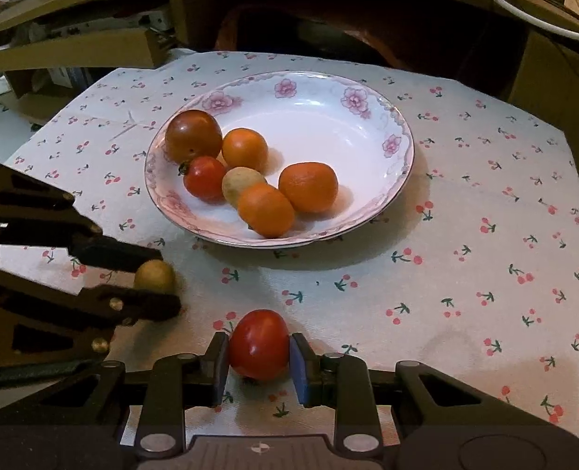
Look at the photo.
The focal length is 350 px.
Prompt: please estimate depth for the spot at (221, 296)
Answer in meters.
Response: ~0.195 meters

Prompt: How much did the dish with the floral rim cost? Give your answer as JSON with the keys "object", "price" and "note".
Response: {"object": "dish with floral rim", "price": null, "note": "The price can't be told from the photo."}

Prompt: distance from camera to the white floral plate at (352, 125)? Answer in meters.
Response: ~0.261 meters

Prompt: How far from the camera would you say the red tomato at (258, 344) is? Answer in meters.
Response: ~0.135 meters

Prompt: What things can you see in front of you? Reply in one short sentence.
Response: I can see a floral-rimmed dish, several small round tomato-like fruits, a patterned tablecloth, and dark gripper parts.

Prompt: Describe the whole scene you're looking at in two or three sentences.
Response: A table is covered with a white cloth printed with small red flowers and green leaves, and on it sits a white dish with a pink floral rim holding several small round fruits in red, orange and tan. Nearer to me, a red fruit rests on the cloth between dark gripper fingers. At the left, another dark gripper is beside a small tan fruit.

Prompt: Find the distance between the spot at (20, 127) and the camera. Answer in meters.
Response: ~0.847 meters

